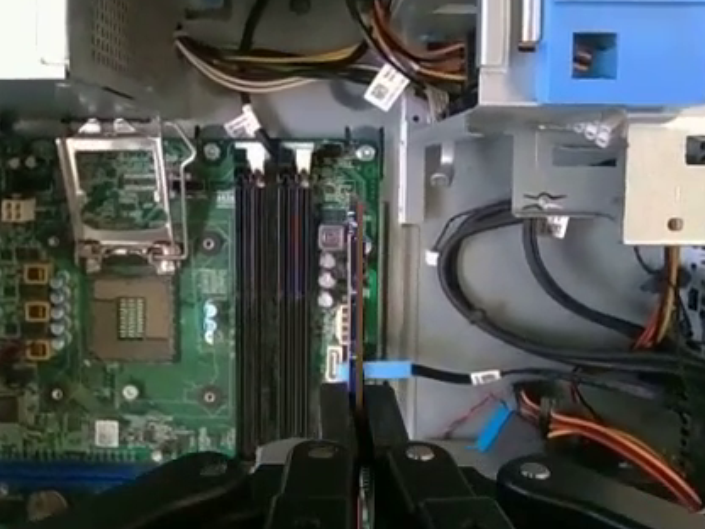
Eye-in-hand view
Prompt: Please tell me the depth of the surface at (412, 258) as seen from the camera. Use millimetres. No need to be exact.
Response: 334 mm

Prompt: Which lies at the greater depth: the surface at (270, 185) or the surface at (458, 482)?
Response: the surface at (270, 185)

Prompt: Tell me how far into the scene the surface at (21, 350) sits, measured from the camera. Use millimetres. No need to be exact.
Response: 316 mm

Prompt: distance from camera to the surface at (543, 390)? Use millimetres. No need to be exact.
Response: 336 mm

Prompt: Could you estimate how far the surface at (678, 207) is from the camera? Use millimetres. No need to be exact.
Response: 174 mm

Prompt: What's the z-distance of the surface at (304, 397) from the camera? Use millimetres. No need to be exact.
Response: 321 mm

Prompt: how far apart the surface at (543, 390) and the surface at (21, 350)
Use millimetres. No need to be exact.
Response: 254 mm

